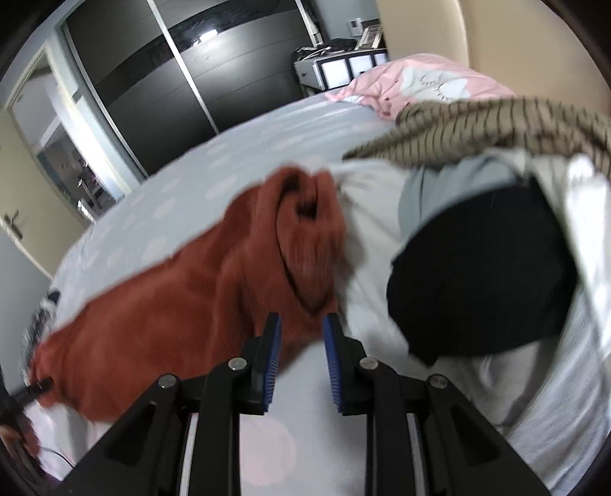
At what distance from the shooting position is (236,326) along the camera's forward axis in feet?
0.564

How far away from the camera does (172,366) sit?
0.190 metres

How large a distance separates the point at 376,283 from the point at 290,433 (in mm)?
147

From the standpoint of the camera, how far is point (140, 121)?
48.84 inches

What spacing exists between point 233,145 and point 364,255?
0.575 meters

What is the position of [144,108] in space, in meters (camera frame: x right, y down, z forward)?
(-1.176, -1.102, 1.183)

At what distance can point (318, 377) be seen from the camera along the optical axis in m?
0.177

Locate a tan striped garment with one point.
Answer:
(477,126)

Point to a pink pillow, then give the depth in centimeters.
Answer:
(416, 79), 39.1 centimeters

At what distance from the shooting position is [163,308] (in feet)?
0.754

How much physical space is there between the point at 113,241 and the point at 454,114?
801 mm

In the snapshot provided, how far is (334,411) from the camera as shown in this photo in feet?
0.506

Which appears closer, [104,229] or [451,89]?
[451,89]

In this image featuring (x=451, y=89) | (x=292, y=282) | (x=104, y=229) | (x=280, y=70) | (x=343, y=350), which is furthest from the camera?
(x=280, y=70)

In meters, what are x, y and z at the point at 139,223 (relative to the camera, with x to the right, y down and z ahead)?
(-0.436, -0.087, 0.512)

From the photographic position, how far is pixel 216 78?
3.957ft

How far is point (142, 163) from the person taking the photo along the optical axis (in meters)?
1.480

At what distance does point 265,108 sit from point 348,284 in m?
1.694

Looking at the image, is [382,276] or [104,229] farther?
[104,229]
